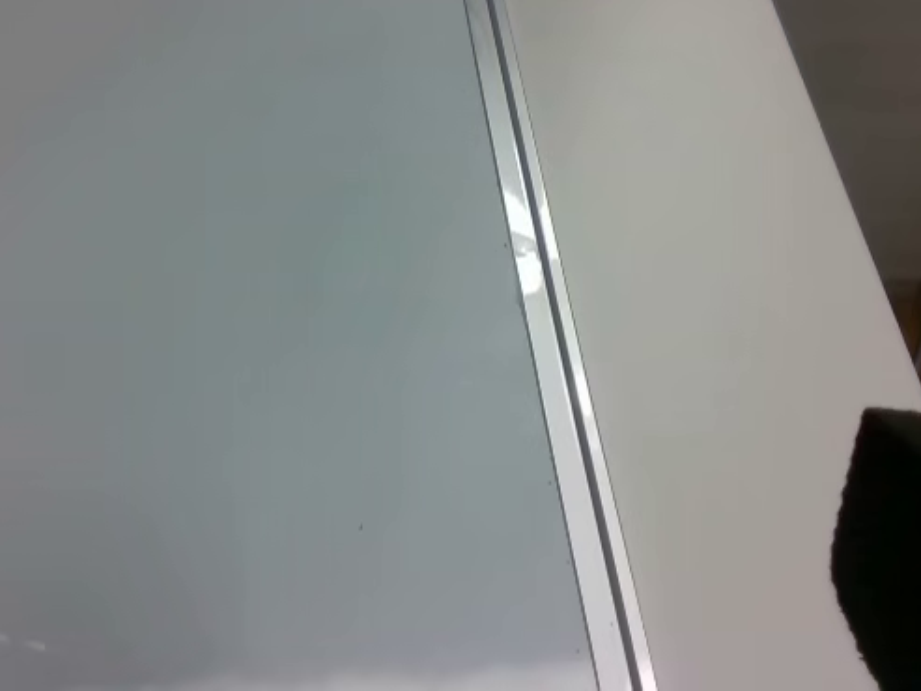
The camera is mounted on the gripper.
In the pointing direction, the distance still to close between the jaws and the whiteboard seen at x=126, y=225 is 347 mm.
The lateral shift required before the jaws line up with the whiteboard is 85 mm left.
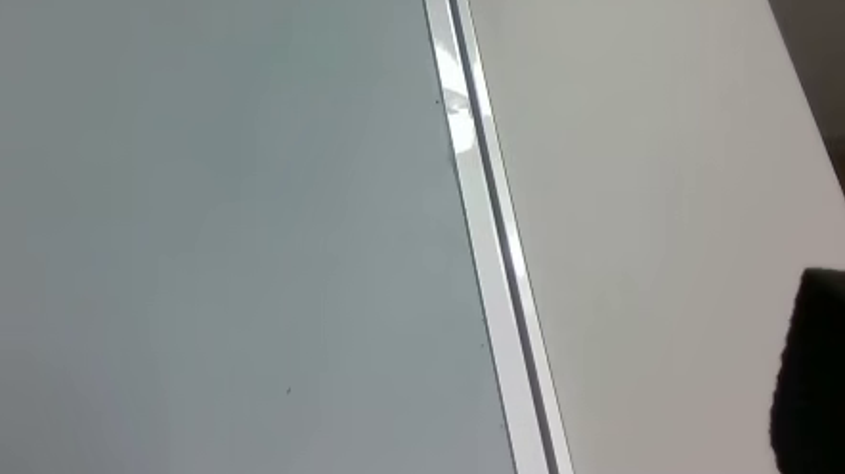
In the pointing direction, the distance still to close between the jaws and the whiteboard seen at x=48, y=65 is 354 mm.
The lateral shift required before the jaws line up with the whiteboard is 86 mm left.
